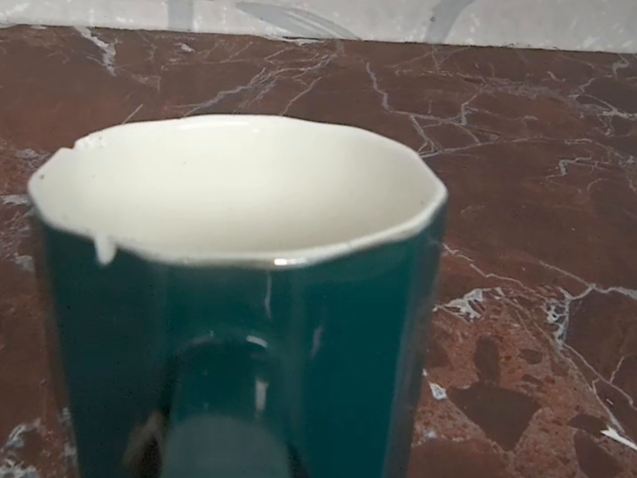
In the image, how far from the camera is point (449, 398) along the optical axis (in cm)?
24.0

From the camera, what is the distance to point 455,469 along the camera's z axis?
0.730ft

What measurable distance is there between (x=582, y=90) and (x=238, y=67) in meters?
0.233

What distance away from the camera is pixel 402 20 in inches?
18.55

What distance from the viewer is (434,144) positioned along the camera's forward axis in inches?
13.82

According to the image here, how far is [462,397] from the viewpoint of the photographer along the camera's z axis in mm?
242

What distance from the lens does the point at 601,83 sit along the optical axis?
0.440 metres

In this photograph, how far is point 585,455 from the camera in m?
0.238

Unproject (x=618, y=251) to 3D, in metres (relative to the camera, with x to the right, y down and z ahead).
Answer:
(0.140, 0.002, 0.318)

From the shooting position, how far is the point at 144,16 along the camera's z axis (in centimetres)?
42.1

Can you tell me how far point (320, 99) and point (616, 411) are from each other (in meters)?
0.206

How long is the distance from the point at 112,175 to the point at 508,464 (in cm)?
16.7

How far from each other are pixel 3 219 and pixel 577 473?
0.238 metres

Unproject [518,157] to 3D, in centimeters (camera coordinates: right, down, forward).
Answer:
(11.0, -4.6, 35.9)

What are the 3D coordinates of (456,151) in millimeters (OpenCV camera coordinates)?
(75, -48, 352)

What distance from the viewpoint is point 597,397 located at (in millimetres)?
255
